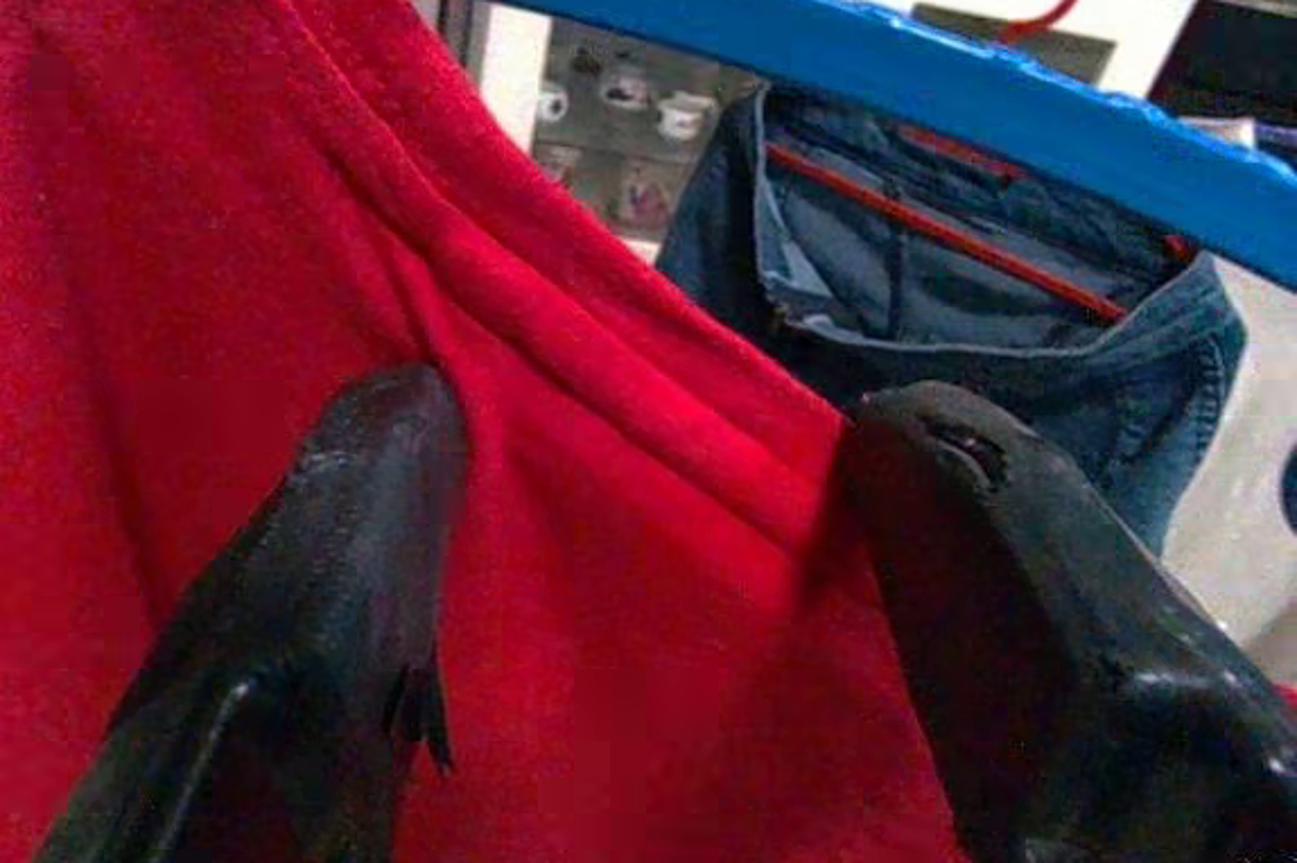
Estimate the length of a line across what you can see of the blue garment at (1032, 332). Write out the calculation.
Actual span ≈ 34.1 cm
Edges: (694, 177), (1218, 417)
Span in pixels = sqrt((1218 - 694)^2 + (417 - 177)^2) = 576 px
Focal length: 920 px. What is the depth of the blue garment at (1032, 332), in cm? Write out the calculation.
Distance = focal length * actual span / span in pixels = 920 * 34.1 / 576 = 54.5 cm
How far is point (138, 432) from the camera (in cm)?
10.3
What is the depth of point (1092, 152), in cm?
8.7
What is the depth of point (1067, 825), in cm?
6.1
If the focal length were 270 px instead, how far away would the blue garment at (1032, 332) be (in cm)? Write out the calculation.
Distance = focal length * actual span / span in pixels = 270 * 34.1 / 576 = 16.0 cm
